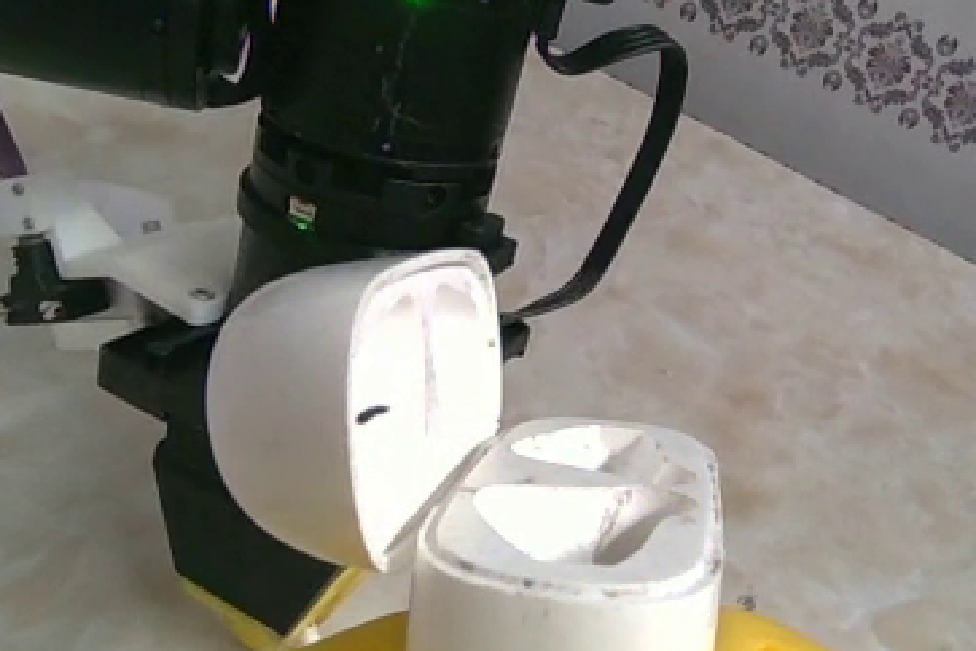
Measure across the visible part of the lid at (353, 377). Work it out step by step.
Physical span ≈ 5.8 cm
Edges: (347, 265), (365, 566)
Apparent span = √((365 − 347)² + (566 − 265)²) = 302 px
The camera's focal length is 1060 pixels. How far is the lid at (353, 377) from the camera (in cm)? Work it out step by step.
Depth = focal length × physical span / apparent span = 1060 × 5.8 / 302 = 20.4 cm
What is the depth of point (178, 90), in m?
0.22
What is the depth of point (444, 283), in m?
0.21
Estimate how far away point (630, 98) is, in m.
0.73
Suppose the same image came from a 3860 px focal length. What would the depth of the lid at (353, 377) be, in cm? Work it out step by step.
Depth = focal length × physical span / apparent span = 3860 × 5.8 / 302 = 74.1 cm
